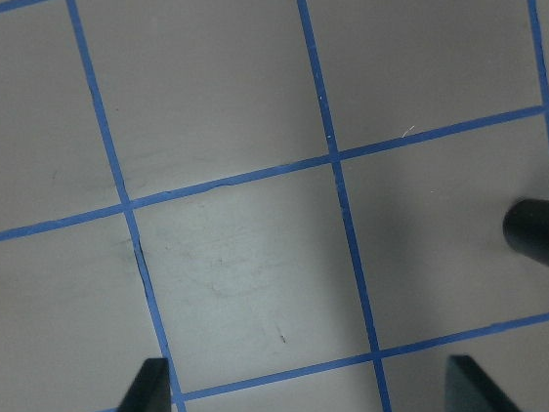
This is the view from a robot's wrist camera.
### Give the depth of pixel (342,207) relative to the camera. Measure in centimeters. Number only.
51.3

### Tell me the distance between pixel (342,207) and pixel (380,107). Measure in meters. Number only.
0.118

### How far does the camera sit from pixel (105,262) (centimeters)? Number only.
51.9

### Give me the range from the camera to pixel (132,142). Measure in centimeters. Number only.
50.2

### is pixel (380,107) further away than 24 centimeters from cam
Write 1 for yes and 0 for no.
1

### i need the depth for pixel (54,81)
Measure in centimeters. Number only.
49.3

